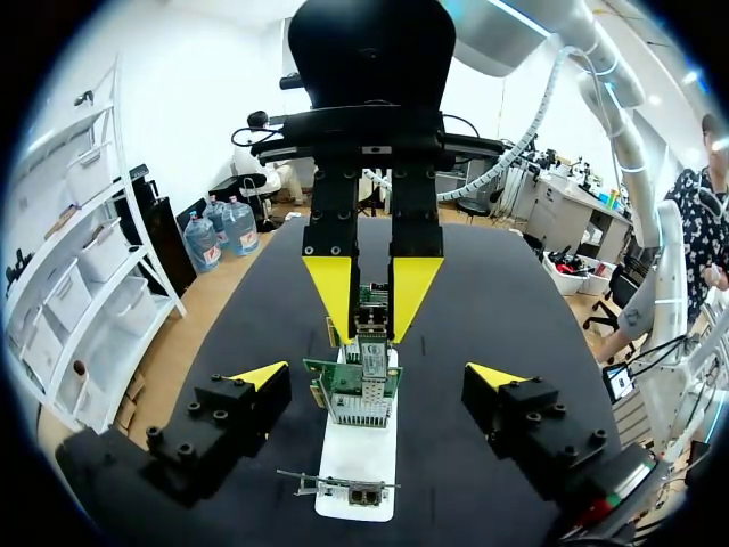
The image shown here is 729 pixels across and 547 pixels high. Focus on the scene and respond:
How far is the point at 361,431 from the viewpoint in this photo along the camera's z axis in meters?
0.229

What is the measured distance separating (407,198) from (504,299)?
0.380 metres

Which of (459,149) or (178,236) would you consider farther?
(178,236)

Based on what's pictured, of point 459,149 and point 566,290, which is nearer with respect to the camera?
point 459,149

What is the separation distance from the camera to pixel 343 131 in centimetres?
10.8

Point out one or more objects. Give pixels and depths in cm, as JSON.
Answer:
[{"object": "slim silver optical module", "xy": [370, 352], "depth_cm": 12.8}]

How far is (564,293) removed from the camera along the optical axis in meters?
1.489

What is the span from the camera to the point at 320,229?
0.118m

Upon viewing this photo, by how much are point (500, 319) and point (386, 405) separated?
0.287 meters

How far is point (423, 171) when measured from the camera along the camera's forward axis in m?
0.118

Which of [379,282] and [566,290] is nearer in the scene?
[379,282]

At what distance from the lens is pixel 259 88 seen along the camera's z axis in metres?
2.103

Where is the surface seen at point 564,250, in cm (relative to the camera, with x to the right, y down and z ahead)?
(152.7, -23.1, 148.7)

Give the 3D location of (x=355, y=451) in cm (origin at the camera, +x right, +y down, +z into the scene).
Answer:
(-2.1, 18.7, 21.0)

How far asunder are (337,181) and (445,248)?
17.91 inches

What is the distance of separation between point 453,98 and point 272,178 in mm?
2192

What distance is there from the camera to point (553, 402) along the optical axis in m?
0.058

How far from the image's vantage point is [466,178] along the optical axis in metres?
2.365
